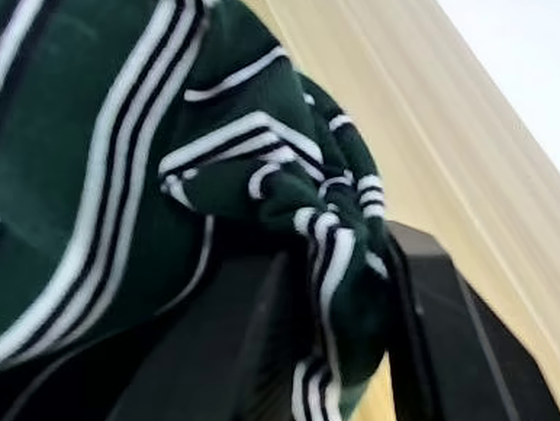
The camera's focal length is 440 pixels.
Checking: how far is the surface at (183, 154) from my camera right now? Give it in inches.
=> It's roughly 3.2 inches from the lens.
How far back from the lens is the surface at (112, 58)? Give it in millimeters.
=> The depth is 75 millimeters.
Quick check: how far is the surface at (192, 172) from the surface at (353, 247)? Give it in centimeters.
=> My estimate is 3.2 centimeters.
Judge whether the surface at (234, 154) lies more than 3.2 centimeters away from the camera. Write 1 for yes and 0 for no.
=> 1
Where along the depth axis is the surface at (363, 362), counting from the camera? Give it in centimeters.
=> That's 7.8 centimeters.
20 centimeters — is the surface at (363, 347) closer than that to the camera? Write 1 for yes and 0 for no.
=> 1
